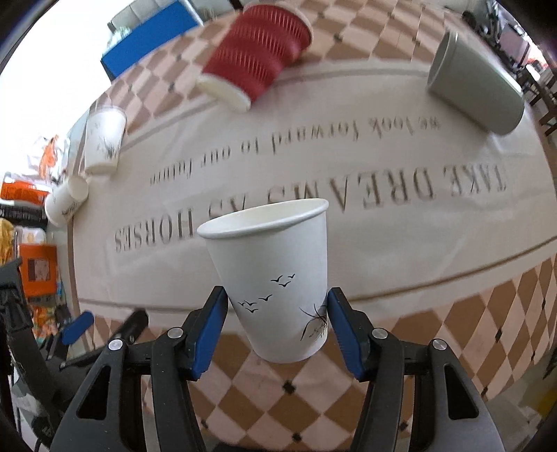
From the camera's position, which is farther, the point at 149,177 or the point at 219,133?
the point at 149,177

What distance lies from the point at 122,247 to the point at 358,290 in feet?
0.931

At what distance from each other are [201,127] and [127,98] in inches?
9.44

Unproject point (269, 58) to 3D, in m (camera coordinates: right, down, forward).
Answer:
(-0.007, -0.165, 0.148)

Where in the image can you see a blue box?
(153, 35)

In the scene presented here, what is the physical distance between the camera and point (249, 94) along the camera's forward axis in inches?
6.54

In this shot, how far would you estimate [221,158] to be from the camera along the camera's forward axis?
0.204 metres

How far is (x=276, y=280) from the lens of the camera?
87mm

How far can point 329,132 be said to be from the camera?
0.180 m

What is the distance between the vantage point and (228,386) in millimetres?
185

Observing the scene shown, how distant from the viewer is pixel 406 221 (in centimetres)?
16.0

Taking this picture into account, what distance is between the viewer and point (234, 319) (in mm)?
190

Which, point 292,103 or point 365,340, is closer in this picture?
point 365,340

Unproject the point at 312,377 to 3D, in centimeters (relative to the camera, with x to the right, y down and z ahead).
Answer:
(3.4, 13.3, 16.7)

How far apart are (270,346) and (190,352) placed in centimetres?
5.2

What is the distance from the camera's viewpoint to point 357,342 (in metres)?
0.068

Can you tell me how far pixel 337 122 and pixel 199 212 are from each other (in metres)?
0.162

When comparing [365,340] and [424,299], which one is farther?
[424,299]
